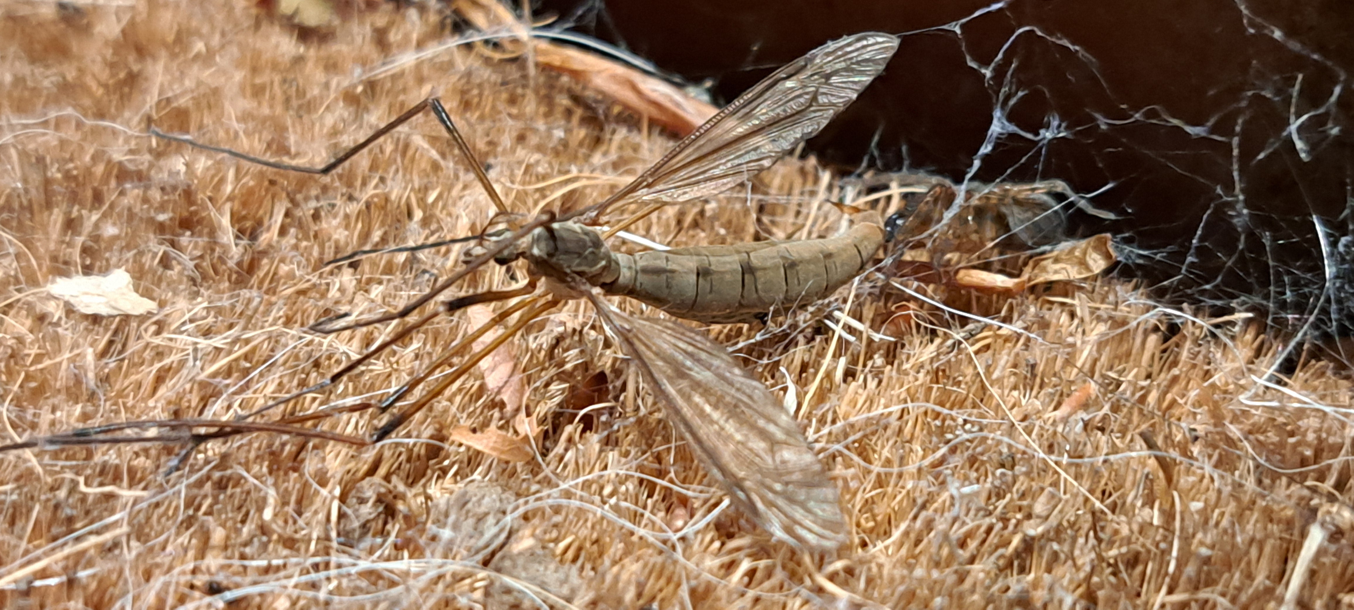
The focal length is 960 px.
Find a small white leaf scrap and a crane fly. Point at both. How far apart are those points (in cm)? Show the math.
Small white leaf scrap: at (102, 294), depth ≈ 5.9 cm
Crane fly: at (670, 283), depth ≈ 6.1 cm
Difference across the image ≈ 3.5 cm
Depth difference = 6.1 - 5.9 = 0.2 cm
Distance = sqrt(difference across the image^2 + depth difference^2) = sqrt(3.5^2 + 0.2^2) = 3.5 cm
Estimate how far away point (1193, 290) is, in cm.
7.0
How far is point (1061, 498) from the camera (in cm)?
5.3
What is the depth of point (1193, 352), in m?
0.065
